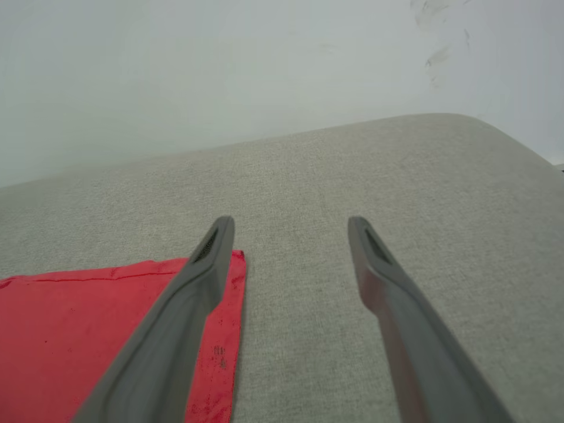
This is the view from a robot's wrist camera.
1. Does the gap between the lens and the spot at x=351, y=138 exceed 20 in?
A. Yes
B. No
B
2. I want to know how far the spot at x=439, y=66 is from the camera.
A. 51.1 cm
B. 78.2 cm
A
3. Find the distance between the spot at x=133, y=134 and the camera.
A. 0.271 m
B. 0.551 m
B
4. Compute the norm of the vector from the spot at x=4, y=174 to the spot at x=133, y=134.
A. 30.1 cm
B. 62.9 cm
A
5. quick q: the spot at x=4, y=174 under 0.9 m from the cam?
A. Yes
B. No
A
